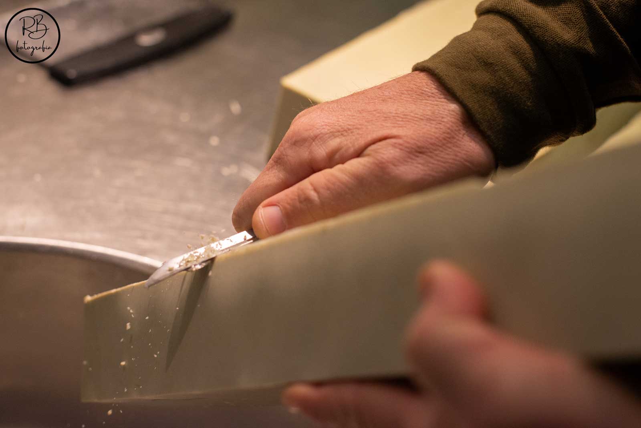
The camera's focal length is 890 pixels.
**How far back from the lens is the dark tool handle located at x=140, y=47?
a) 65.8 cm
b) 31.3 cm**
a

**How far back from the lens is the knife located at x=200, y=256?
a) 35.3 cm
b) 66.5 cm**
a

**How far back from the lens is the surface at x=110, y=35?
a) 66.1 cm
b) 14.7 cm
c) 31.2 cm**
a

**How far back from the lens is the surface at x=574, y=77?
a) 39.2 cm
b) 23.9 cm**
a

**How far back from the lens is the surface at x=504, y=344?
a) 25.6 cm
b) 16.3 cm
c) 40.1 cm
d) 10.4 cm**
a

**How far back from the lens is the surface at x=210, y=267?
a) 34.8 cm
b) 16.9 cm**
a

